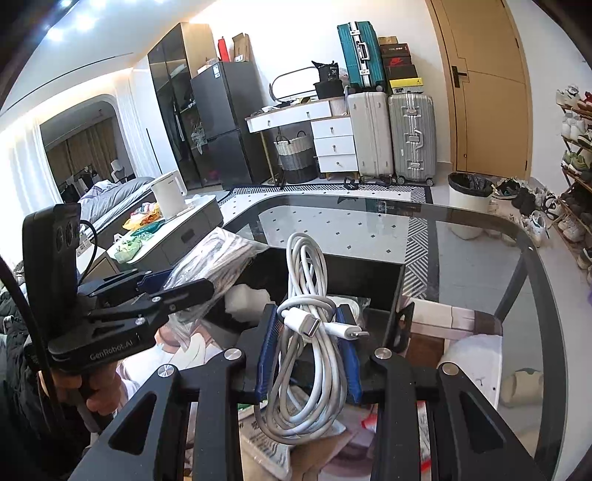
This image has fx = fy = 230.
Question: Depth estimate for the spot at pixel 470,283, please. In m, please.
Answer: Approximately 0.27 metres

Question: Check: the spot at pixel 448,189 nearer than 0.71 metres to camera? True or false?
Answer: False

Question: Depth reading at the spot at pixel 434,155 (m)?
Answer: Approximately 1.41 metres

Question: Given 0.2 metres, is the spot at pixel 335,402 nearer the camera than that? True or false?
Answer: True

Question: How far does the spot at pixel 448,189 sit from the spot at pixel 471,263 (m)?
Answer: Approximately 1.54 metres

Question: Tell me: the spot at pixel 471,263 or the spot at pixel 288,99, which is nearer the camera?
Answer: The spot at pixel 471,263

Question: What's the distance from my viewpoint to the spot at pixel 249,176 (m)?
Answer: Approximately 2.20 metres

Question: Estimate the real-world distance between the spot at pixel 335,402 and the spot at pixel 288,99. In m, please.
Answer: Approximately 2.45 metres

